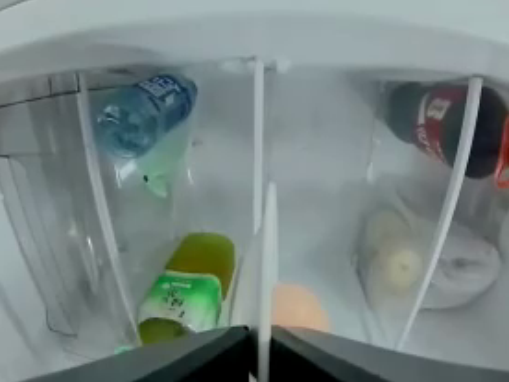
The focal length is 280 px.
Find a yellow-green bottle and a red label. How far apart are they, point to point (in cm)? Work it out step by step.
Yellow-green bottle: pixel (185, 296), depth ≈ 36.5 cm
Red label: pixel (436, 104), depth ≈ 28.6 cm
Gap in the image plane ≈ 39.5 cm
Depth gap = 36.5 - 28.6 = 7.9 cm
Total distance = sqrt(gap in the image plane^2 + depth gap^2) = sqrt(39.5^2 + 7.9^2) = 40.3 cm
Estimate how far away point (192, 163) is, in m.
0.553
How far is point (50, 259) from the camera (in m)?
0.306
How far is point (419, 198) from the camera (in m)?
0.517
